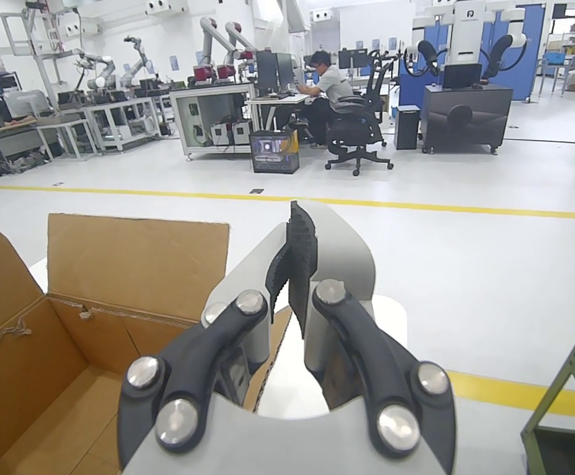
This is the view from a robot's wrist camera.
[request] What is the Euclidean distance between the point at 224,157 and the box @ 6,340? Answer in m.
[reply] 3.520 meters
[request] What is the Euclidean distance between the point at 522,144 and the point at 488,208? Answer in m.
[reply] 1.860 meters
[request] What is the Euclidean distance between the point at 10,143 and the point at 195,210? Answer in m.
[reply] 3.568 meters
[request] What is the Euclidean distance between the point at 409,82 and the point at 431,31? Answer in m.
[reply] 0.572 meters
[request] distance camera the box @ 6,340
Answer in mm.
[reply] 386 millimeters
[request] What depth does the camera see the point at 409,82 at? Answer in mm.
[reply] 3417 millimeters
